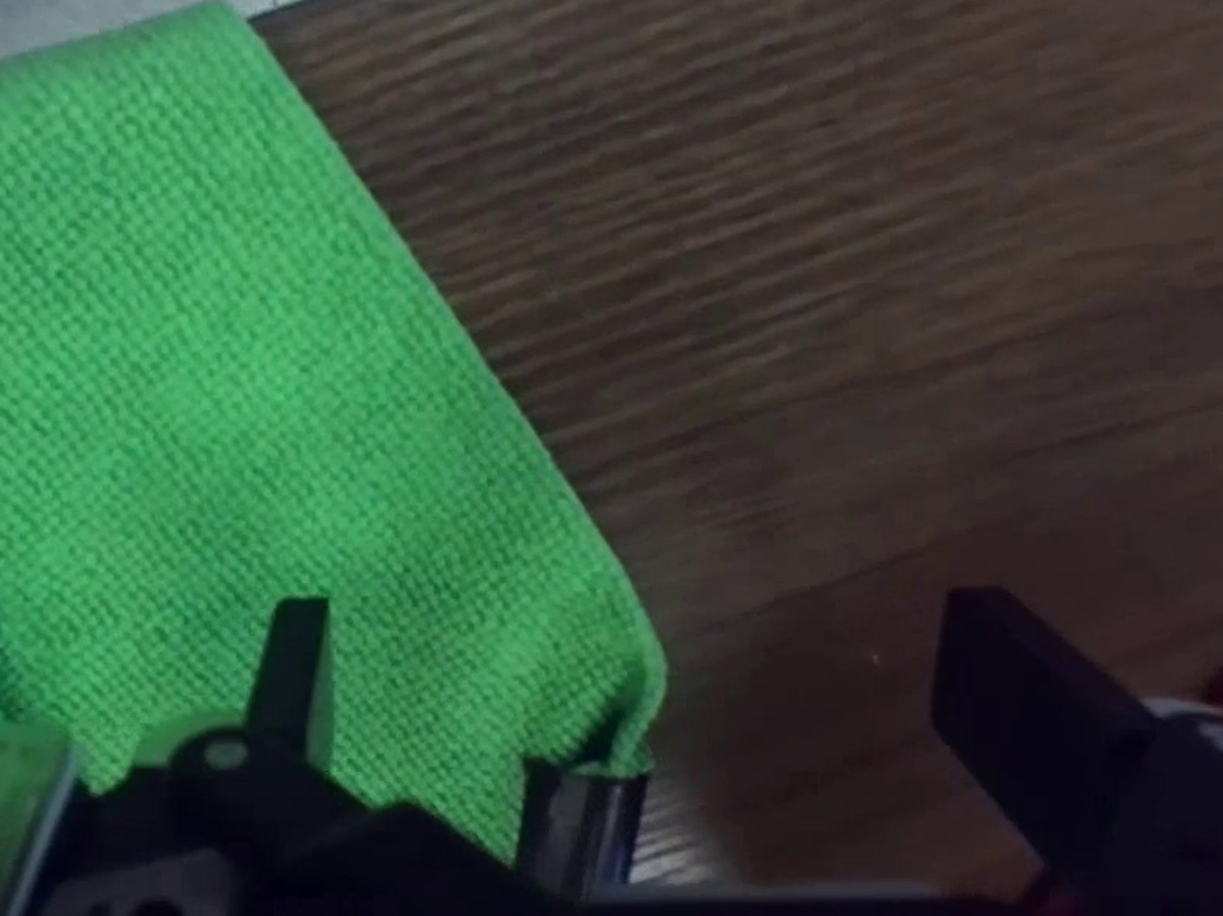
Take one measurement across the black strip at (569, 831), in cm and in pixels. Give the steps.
Real size ~ 1.9 cm
Endpoints: (521, 826), (636, 838)
Size in pixels = sqrt((636 - 521)**2 + (838 - 826)**2) = 116 px
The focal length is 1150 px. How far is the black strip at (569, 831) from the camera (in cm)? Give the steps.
Distance = focal length * real size / size in pixels = 1150 * 1.9 / 116 = 18.8 cm
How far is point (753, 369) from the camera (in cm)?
17.8
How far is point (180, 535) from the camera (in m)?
0.174
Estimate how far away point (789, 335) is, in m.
0.177
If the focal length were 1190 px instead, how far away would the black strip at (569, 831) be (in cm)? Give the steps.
Distance = focal length * real size / size in pixels = 1190 * 1.9 / 116 = 19.5 cm
